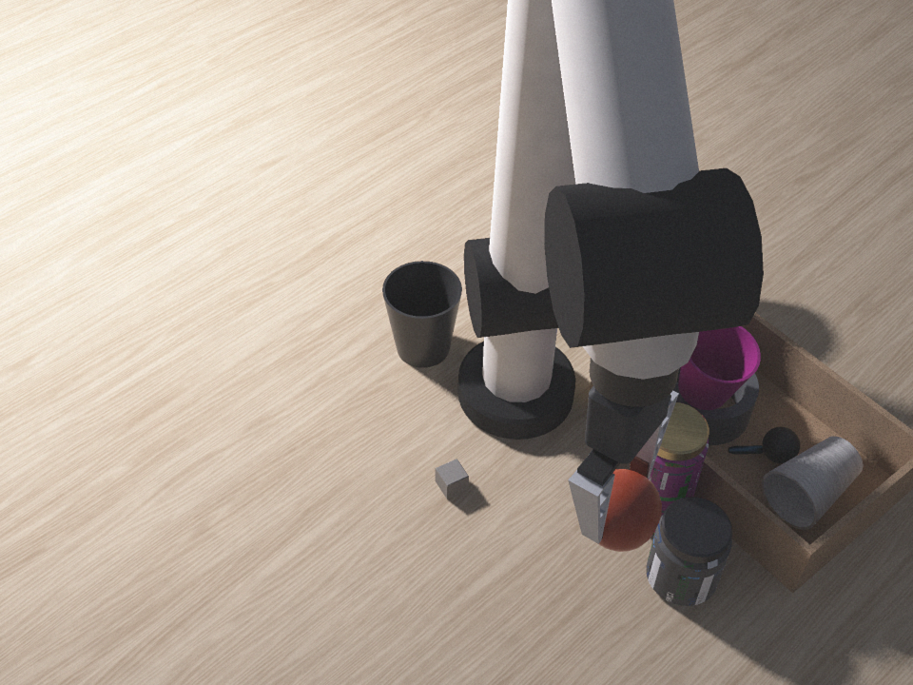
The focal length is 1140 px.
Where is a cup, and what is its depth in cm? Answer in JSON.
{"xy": [422, 299], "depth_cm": 134.3}
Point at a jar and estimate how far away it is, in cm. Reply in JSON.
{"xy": [689, 551], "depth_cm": 106.7}
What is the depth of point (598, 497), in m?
0.808
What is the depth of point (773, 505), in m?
1.204
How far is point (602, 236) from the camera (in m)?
0.662
